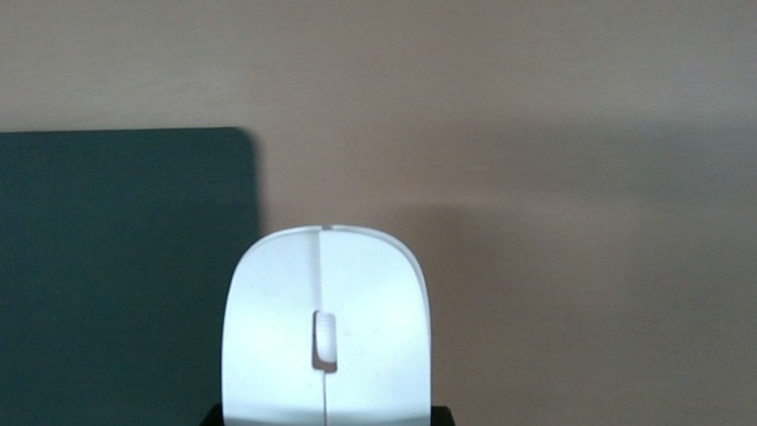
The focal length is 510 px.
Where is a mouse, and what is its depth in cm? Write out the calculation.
Location: (326, 344)
Edges: (221, 394), (430, 394)
Size in the image = 430 - 221 = 209 px
Real size ~ 5.7 cm
Distance = focal length * real size / size in the image = 510 * 5.7 / 209 = 13.9 cm
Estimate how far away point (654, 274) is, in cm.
23.0
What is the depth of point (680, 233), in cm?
22.4
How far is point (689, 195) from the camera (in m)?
0.220
